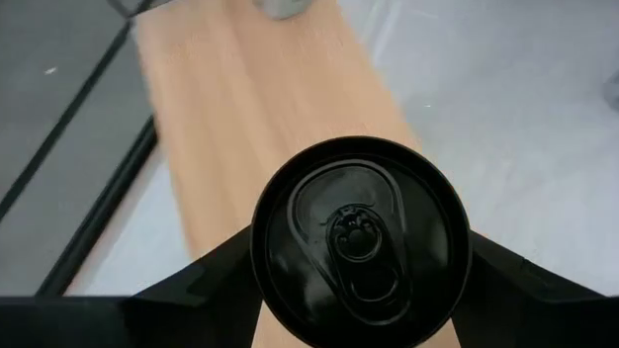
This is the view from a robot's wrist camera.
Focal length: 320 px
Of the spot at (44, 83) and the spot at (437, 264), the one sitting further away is the spot at (44, 83).
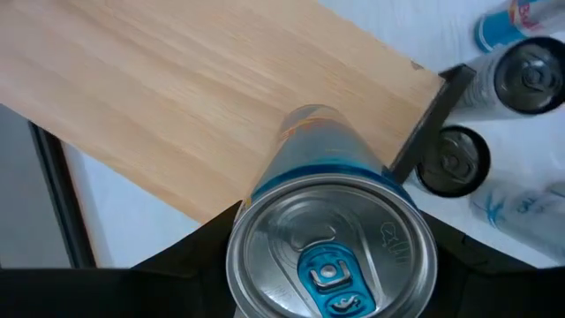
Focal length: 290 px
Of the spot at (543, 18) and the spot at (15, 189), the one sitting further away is the spot at (15, 189).
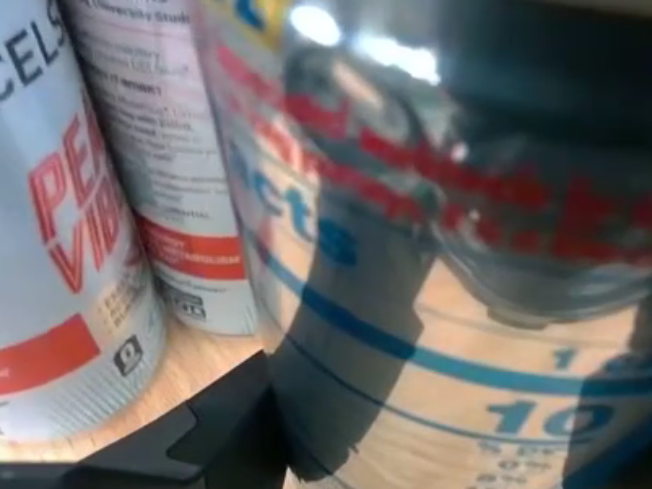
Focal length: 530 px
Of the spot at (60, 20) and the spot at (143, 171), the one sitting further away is the spot at (143, 171).
